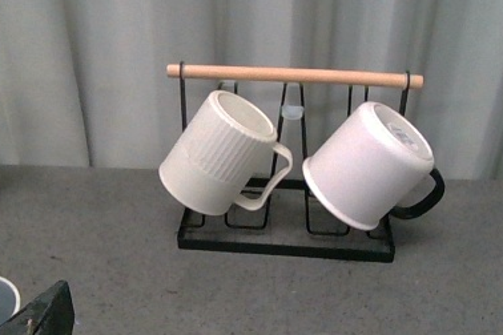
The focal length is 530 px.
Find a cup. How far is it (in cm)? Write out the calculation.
Position in the image: (222, 149)
Opposite edges: (194, 210), (262, 113)
Size in the image = √((262 − 194)² + (210 − 113)²) = 118 px
Actual size ≈ 11.4 cm
Depth = focal length × actual size / size in the image = 530 × 11.4 / 118 = 51.2 cm
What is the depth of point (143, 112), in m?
0.664
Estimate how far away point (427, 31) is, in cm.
63.2
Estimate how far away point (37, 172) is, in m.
0.696
